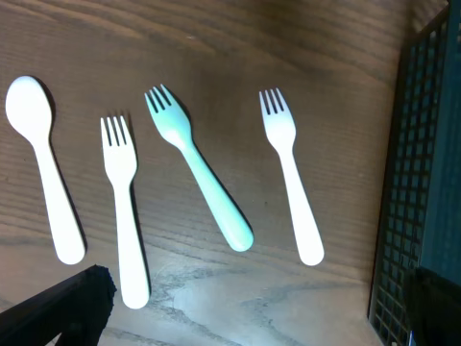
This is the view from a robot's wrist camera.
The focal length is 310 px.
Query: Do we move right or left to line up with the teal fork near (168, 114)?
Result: Left
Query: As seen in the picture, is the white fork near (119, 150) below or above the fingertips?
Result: Above
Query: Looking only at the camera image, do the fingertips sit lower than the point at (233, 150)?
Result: Yes
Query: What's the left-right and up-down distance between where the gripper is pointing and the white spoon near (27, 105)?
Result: 0.187 meters left, 0.011 meters up
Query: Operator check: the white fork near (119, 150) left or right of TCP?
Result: Left
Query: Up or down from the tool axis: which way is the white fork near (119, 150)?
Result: Down
